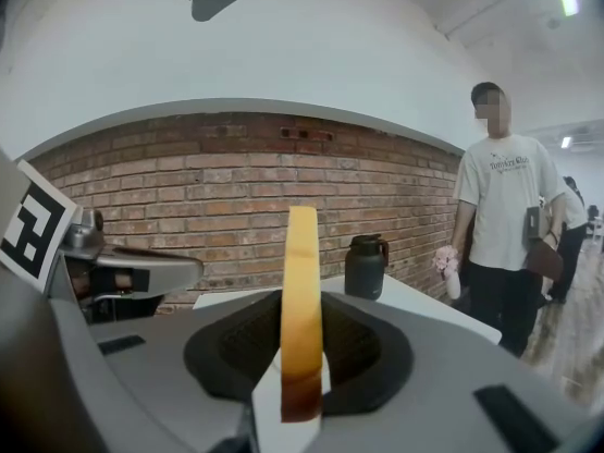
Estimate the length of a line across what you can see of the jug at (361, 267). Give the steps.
Actual size: about 12.7 cm
Edge pixels: (345, 267), (384, 267)
Size in pixels = 384 - 345 = 39 px
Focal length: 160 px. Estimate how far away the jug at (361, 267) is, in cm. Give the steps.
Depth = focal length * actual size / size in pixels = 160 * 12.7 / 39 = 52.1 cm
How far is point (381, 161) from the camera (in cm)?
76.0
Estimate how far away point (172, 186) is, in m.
0.49
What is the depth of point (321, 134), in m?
0.65
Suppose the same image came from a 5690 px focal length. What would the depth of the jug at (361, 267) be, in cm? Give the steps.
Depth = focal length * actual size / size in pixels = 5690 * 12.7 / 39 = 1852.9 cm
